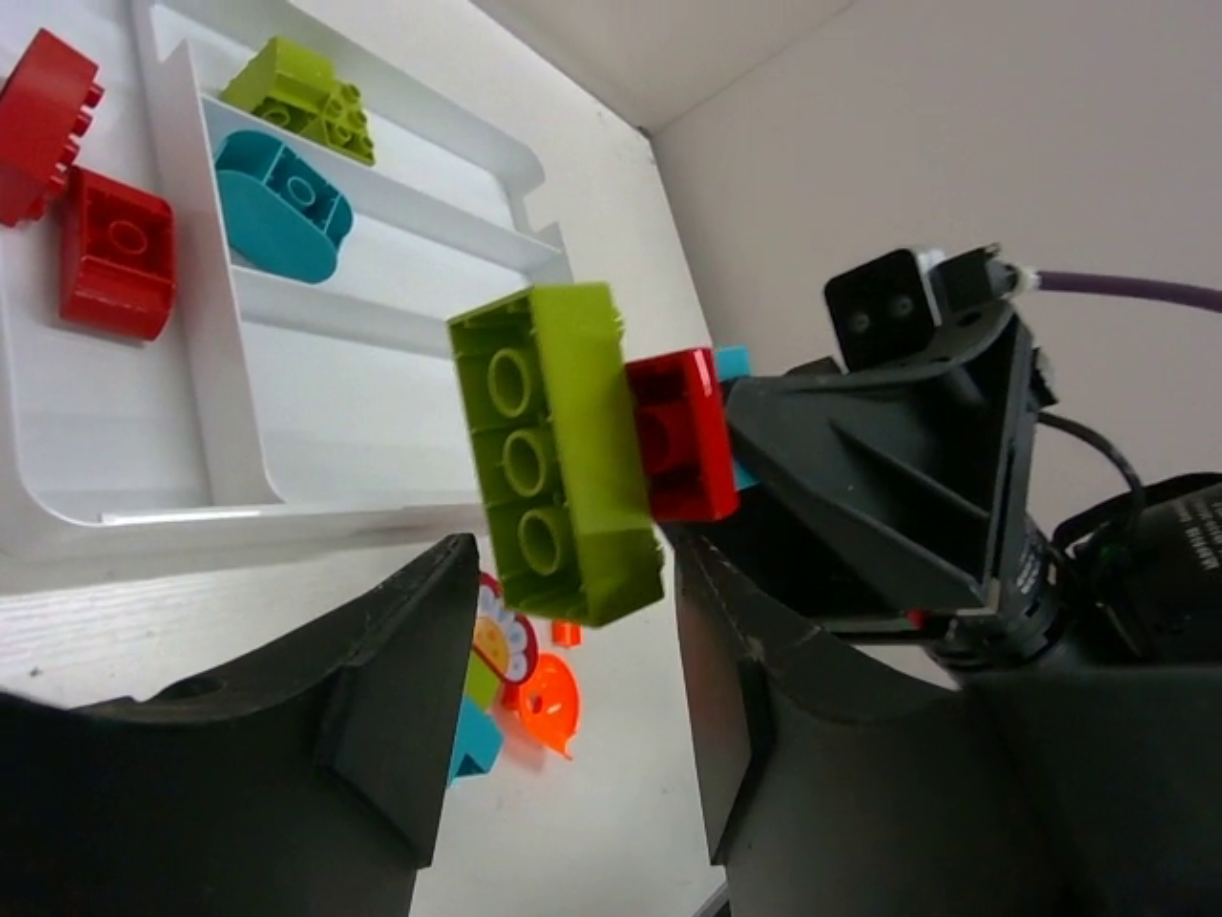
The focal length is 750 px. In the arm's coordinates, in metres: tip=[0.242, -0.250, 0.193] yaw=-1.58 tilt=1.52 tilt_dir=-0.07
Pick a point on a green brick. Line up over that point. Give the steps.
Green brick: at (554, 455)
Where the gripper would land: (585, 550)
Gap right in the image ≈ -0.016 m
Gap up in the image ≈ 0.012 m
Image right, in the arm's axes = (cos(yaw), sin(yaw)) = (cos(-1.58), sin(-1.58)) = (-0.009, -1.000)
Image up, in the arm's axes = (-sin(yaw), cos(yaw)) = (1.000, -0.009)
Move = gap right × image right + gap up × image up = -0.016 × (-0.009, -1.000) + 0.012 × (1.000, -0.009) = (0.012, 0.016) m
Goal = tip + move = (0.242, -0.250) + (0.012, 0.016) = (0.254, -0.234) m
Length of the move = √(0.012² + 0.016²) = 0.02000 m
Already lined up (within 0.02 m)? 0.02000 ≥ 0.02, so no
